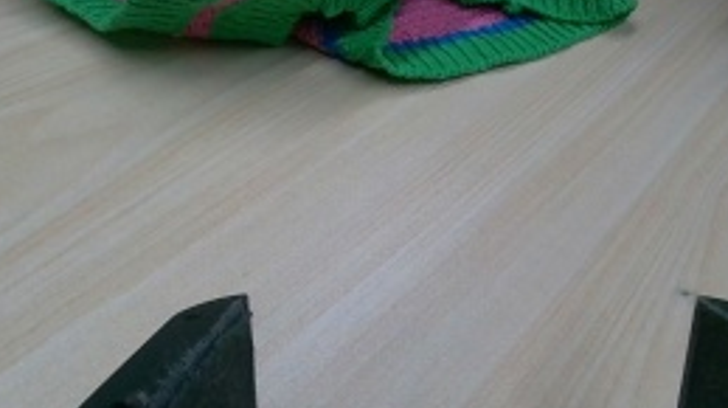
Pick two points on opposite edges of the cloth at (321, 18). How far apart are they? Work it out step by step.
Real size ≈ 20.5 cm
Opposite edges: (82, 18), (625, 18)
Size in the image = 625 − 82 = 543 px
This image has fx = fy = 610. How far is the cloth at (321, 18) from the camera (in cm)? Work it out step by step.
Depth = focal length × real size ÷ size in the image = 610 × 20.5 ÷ 543 = 23.0 cm
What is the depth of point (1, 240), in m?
0.156
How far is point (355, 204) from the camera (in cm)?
17.8
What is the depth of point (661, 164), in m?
0.206
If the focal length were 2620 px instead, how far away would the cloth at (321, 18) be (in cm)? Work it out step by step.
Depth = focal length × real size ÷ size in the image = 2620 × 20.5 ÷ 543 = 98.9 cm
